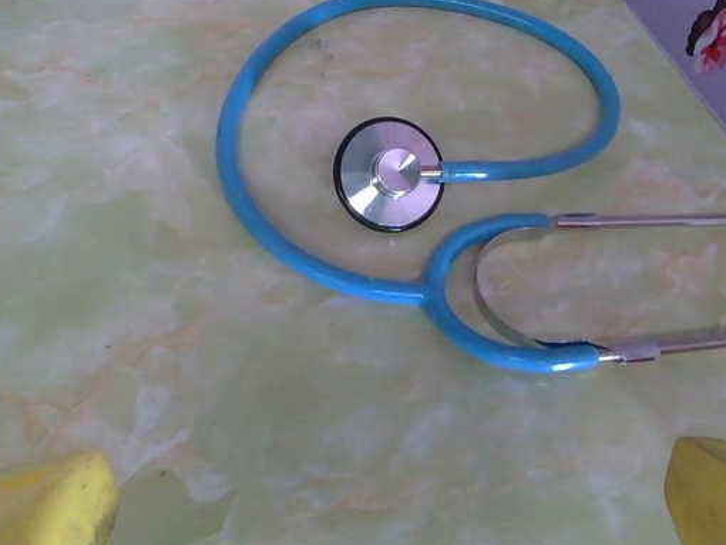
(1) In this picture, how far from the camera is the spot at column 151, row 349?
A) 9.3 centimeters B) 40.0 centimeters C) 19.3 centimeters
Solution: C) 19.3 centimeters
(2) How far into the scene is the spot at column 130, row 167, counting from the camera?
A) 7.1 centimeters B) 23.0 centimeters C) 12.8 centimeters
Solution: B) 23.0 centimeters
(3) Find out if the spot at column 429, row 538 is farther than 13 centimeters from the camera
A) No B) Yes
Solution: B) Yes
(4) Estimate how far from the lens the spot at column 608, row 323 is.
A) 9.4 centimeters B) 20.9 centimeters C) 14.0 centimeters
Solution: B) 20.9 centimeters
(5) Tell me whether the spot at column 229, row 255 is closer to the camera than the spot at column 312, row 44.
A) Yes B) No
Solution: A) Yes
(6) What is the distance between the camera and the spot at column 147, row 127?
A) 39.9 centimeters B) 24.1 centimeters C) 65.9 centimeters
Solution: B) 24.1 centimeters
(7) Report the point-to-point distance between the spot at column 151, row 349 and the spot at column 147, row 127.
A) 5.2 centimeters B) 10.4 centimeters C) 7.3 centimeters
Solution: B) 10.4 centimeters
